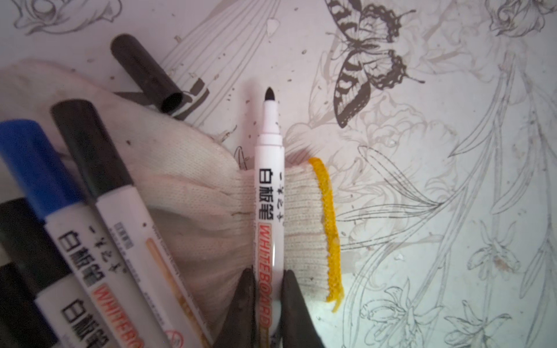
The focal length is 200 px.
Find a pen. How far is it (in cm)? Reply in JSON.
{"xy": [269, 149], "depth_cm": 8.2}
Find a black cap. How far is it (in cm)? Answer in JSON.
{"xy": [101, 167], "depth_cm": 7.1}
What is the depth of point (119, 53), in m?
0.090
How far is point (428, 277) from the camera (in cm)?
11.8
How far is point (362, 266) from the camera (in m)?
0.111
